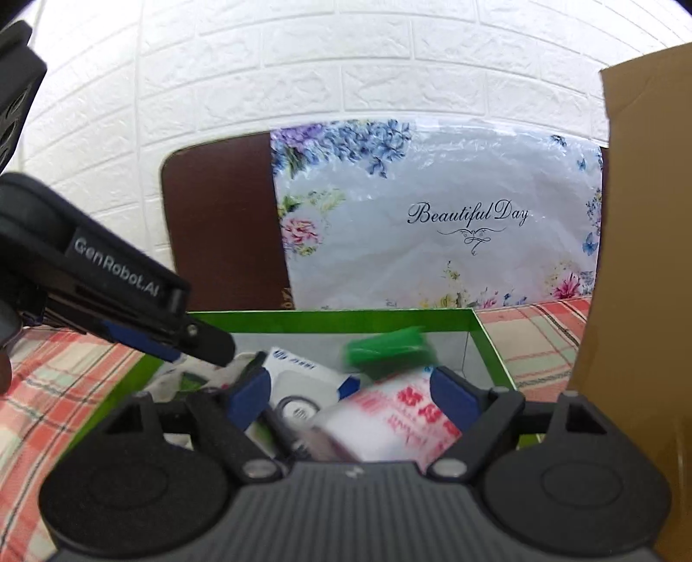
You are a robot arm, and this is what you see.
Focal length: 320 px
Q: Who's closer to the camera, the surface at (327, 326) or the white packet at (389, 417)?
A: white packet at (389, 417)
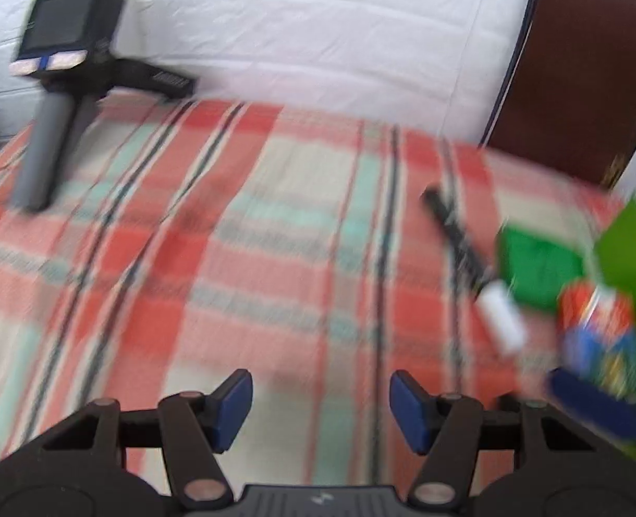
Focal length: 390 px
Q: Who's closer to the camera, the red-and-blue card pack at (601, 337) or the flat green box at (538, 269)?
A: red-and-blue card pack
